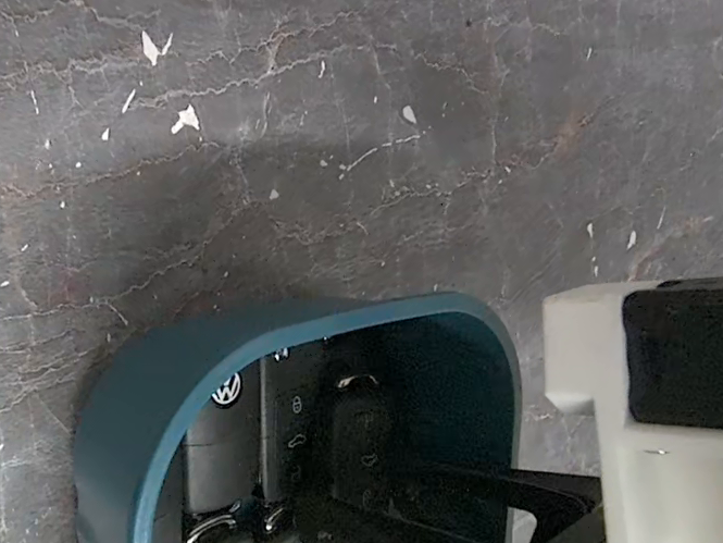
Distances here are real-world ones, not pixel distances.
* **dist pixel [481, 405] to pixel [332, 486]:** 0.064 m
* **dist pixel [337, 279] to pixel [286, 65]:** 0.082 m
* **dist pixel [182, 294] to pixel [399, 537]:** 0.103 m
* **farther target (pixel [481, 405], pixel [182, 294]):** Pixel [481, 405]
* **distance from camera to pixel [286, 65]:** 0.272 m
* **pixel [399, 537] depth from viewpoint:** 0.231 m
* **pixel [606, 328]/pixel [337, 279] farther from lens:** Pixel [337, 279]
